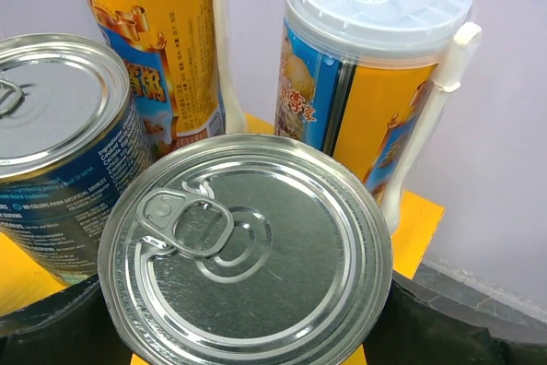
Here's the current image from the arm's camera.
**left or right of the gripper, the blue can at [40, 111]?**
Easy: left.

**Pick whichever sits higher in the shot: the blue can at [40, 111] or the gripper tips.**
In the shot, the blue can at [40, 111] appears higher than the gripper tips.

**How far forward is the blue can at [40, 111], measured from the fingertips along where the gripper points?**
Around 4 centimetres to go.

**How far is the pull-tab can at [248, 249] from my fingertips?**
I'd put it at 4 centimetres.

